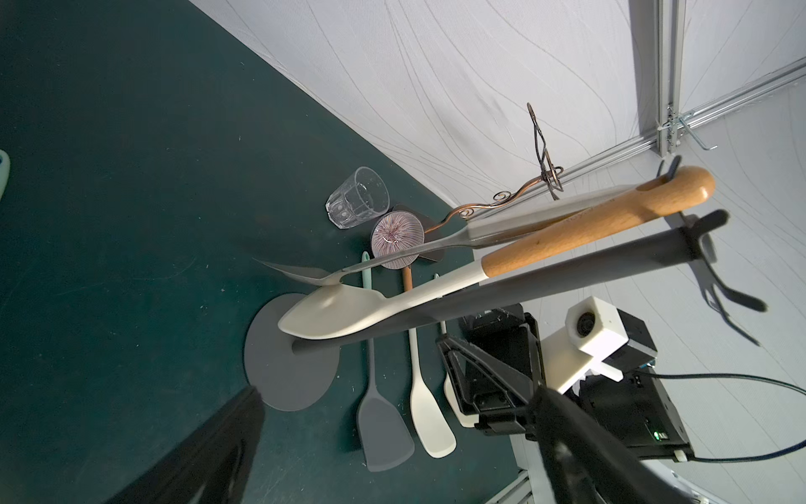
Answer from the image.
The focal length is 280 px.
Lining up the fingers on the spatula at [387, 443] means moving them 16 mm left and 337 mm down.
Lining up the fingers on the wooden handle at [661, 196] means moving them 135 mm right and 43 mm up.
The wooden handle at [661, 196] lies ahead of the gripper tips, along the gripper axis, by 76 mm.
